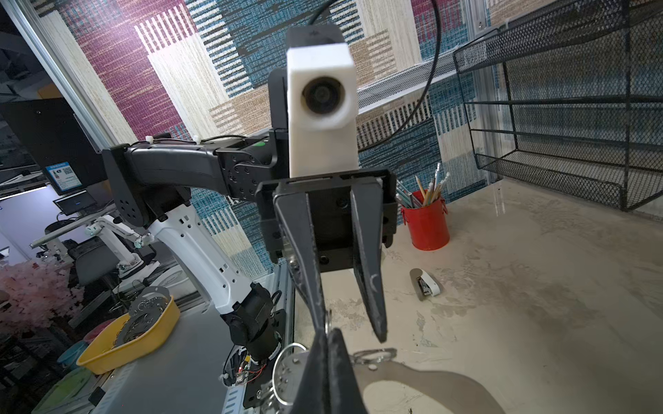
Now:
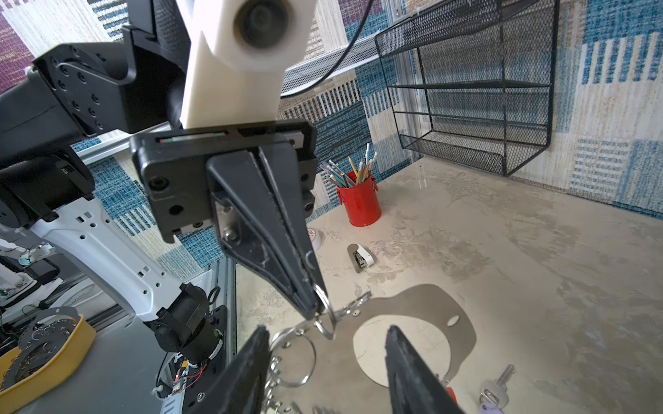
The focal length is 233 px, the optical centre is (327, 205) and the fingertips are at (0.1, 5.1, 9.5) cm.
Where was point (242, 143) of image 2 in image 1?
[331, 184]
